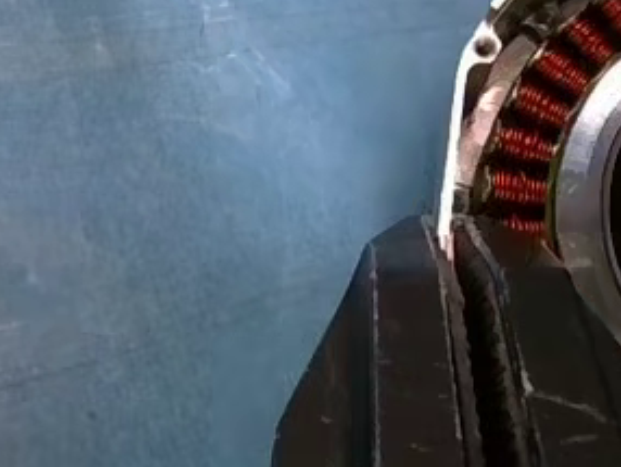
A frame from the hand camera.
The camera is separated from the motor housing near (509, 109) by 11.4 cm.
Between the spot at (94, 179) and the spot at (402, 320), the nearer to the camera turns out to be the spot at (402, 320).
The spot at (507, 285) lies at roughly 7.7 cm from the camera.
